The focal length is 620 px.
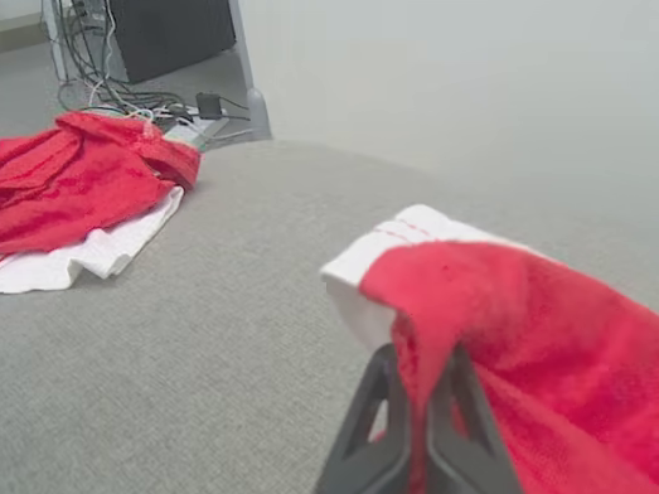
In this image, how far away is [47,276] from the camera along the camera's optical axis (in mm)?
426

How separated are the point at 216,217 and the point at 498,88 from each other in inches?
18.90

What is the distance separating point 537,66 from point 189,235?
0.503 m

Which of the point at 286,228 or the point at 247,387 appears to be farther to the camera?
the point at 286,228

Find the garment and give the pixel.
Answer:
[609,403]

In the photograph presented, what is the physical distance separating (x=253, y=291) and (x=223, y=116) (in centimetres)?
140.9

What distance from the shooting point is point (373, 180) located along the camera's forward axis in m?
0.526

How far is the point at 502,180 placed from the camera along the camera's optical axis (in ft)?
2.793

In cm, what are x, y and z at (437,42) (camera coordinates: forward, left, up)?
(85.1, -14.7, 27.5)

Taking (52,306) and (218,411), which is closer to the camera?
(218,411)

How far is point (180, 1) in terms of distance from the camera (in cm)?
208.8

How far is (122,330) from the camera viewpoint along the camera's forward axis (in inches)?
14.21

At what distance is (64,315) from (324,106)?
76.7 centimetres

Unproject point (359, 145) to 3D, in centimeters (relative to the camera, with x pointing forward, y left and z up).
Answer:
(105.6, -5.2, 16.8)

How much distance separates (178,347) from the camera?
13.36 inches

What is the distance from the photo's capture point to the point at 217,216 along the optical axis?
0.483m

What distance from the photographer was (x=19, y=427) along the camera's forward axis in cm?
30.9

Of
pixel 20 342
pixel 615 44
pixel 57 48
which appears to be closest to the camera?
pixel 20 342
